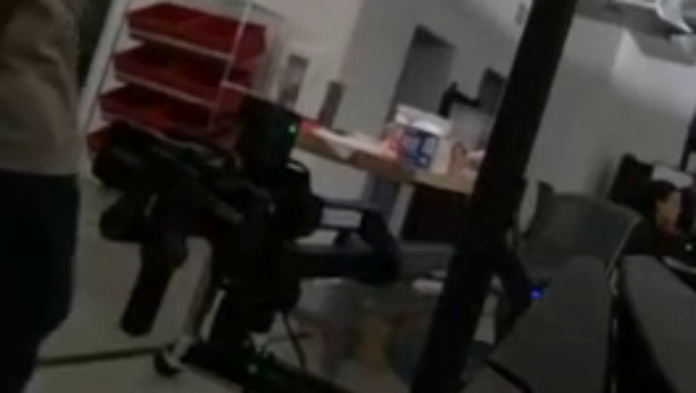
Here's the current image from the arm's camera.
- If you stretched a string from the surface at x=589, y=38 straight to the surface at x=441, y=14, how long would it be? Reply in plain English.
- The distance is about 0.98 m.
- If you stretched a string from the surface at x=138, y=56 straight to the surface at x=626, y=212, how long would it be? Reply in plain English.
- The distance is about 4.15 m.
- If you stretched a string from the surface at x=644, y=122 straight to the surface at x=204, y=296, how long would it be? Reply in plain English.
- The distance is about 4.22 m.
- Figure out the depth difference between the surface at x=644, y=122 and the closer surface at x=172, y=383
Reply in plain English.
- By about 1.58 m.
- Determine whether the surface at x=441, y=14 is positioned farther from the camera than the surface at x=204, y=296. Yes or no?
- Yes
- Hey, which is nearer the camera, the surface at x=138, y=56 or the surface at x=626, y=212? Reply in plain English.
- The surface at x=626, y=212, by the look of it.
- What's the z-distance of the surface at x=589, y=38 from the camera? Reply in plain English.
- It's about 4.92 m away.
